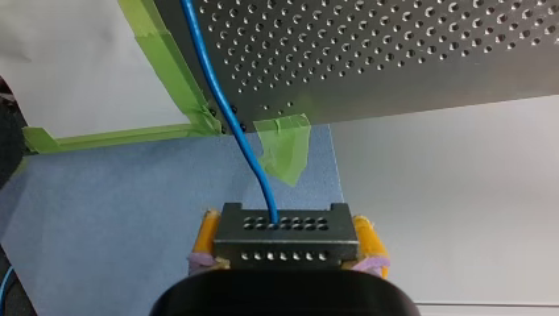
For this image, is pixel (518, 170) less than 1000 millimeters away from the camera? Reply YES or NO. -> YES
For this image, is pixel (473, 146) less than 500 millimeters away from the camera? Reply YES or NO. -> NO
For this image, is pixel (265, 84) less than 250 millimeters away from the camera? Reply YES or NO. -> NO
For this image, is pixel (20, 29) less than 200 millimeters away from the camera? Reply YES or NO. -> NO
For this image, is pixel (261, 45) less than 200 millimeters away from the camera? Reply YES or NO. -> NO
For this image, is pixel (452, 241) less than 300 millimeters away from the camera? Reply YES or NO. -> NO
